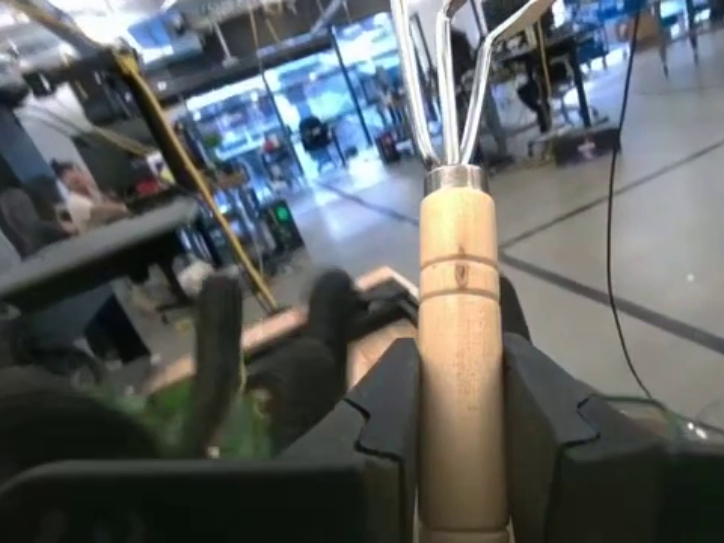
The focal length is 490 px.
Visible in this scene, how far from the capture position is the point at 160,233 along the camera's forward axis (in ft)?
3.078

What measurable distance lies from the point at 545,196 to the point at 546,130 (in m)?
1.195

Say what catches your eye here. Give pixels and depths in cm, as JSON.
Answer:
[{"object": "metal tines", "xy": [445, 68], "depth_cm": 11.6}]

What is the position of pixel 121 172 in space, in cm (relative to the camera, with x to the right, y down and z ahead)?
(-167.3, -69.2, 357.1)

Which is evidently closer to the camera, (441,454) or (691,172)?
(441,454)

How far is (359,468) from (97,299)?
141.6cm

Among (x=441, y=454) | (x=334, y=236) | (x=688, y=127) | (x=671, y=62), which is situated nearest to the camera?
(x=441, y=454)

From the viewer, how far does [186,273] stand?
3.860 metres

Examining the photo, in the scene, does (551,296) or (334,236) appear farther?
(334,236)

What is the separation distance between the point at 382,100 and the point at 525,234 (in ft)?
11.416

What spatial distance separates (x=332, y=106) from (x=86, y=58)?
16.040 feet

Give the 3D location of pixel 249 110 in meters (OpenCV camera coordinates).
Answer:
(-1.229, -1.782, 5.555)

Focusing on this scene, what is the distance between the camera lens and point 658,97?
471.7 centimetres

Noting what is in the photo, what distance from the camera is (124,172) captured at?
140.51 inches

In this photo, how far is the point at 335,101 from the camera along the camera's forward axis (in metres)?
5.762

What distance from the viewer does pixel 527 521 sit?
0.073m

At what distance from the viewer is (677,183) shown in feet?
8.940

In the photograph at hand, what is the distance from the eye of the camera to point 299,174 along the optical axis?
581.3 cm
